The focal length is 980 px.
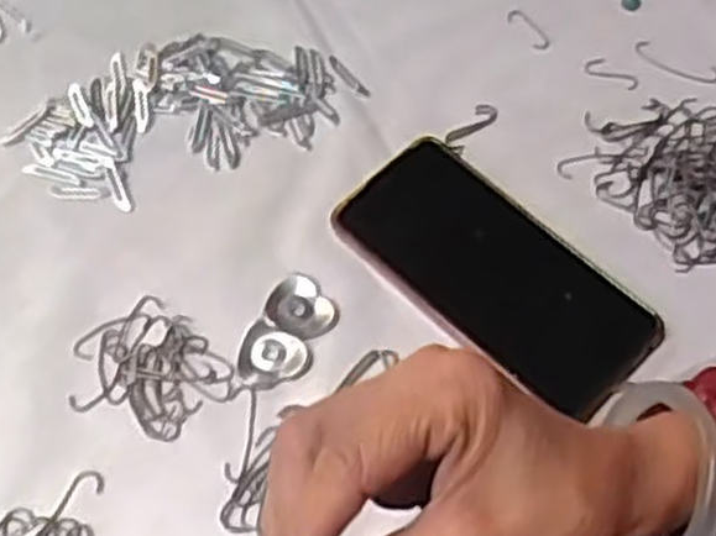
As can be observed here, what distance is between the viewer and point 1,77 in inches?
22.89

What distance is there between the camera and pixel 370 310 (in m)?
0.502

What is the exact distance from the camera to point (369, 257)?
511mm

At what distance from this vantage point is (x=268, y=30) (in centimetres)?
58.9

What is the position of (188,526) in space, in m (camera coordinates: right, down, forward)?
(-0.078, 0.119, 0.456)

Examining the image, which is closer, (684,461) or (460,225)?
(684,461)

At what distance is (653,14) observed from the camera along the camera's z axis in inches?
22.92

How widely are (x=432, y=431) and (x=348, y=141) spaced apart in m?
0.306

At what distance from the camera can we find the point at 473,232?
0.513 meters

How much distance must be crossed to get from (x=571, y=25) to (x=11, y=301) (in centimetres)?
35.4

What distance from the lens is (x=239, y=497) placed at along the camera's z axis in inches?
18.14

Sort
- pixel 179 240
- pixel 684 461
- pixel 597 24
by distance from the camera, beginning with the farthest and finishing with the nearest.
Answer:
pixel 597 24 → pixel 179 240 → pixel 684 461

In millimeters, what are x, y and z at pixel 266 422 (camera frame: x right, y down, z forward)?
(-44, 75, 479)

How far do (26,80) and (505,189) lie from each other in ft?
0.934

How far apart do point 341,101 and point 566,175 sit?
5.30 inches

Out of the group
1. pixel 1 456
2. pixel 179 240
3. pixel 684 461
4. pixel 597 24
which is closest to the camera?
pixel 684 461

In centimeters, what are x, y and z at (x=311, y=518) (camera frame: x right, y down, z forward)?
(-1.2, 6.6, 26.2)

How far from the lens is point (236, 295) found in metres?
0.511

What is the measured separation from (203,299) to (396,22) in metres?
0.209

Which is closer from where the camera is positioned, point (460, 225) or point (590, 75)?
point (460, 225)

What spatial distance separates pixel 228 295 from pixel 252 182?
70mm

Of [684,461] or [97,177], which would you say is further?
[97,177]

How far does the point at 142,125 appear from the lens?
1.838 ft
